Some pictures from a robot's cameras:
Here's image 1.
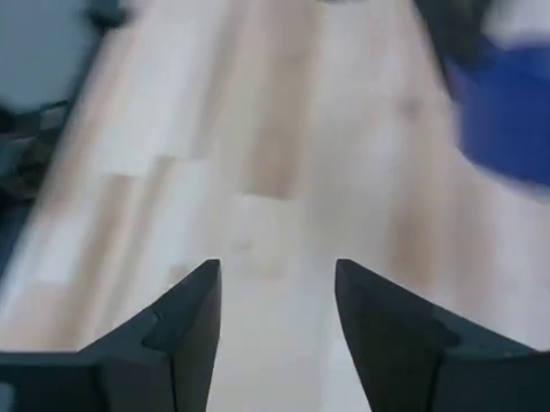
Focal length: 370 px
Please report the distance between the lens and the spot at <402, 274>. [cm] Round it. Close to 31 centimetres.
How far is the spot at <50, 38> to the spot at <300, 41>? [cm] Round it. They're about 28 centimetres apart.
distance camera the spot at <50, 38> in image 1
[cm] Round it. About 40 centimetres.
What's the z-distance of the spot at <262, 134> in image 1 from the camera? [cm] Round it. I'd estimate 35 centimetres.
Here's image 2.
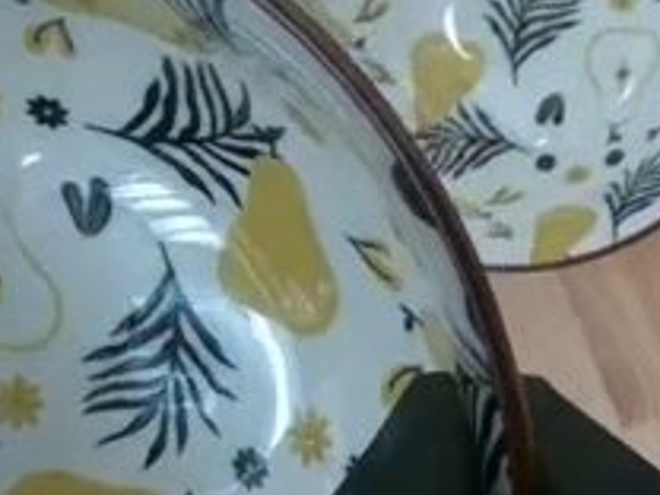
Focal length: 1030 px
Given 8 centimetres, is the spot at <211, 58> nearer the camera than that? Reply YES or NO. NO
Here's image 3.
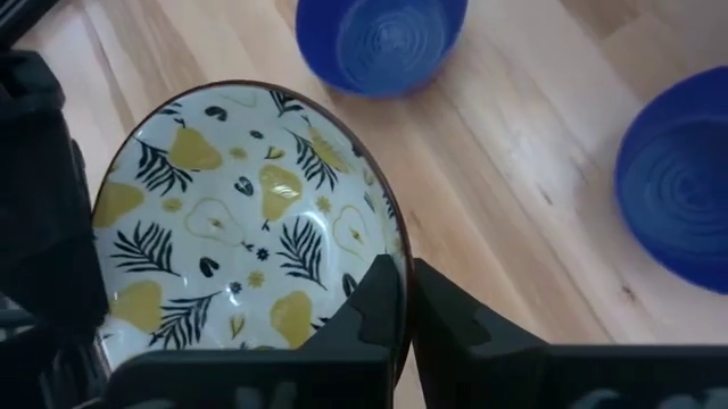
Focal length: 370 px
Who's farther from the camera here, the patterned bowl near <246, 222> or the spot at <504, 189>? Probably the spot at <504, 189>.
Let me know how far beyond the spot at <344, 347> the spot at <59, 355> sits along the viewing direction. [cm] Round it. Around 27 centimetres deeper.
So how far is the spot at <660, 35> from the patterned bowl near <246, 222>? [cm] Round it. Around 27 centimetres.
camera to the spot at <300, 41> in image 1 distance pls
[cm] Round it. It's 40 centimetres away.
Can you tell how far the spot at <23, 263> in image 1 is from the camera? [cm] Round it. About 30 centimetres.
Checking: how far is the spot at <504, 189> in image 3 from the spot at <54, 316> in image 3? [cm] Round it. Around 24 centimetres, point to point.
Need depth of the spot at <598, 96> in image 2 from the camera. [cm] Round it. That's 25 centimetres.
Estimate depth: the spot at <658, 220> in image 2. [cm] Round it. Depth: 21 centimetres.
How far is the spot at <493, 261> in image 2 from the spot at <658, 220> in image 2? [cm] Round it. 4 centimetres
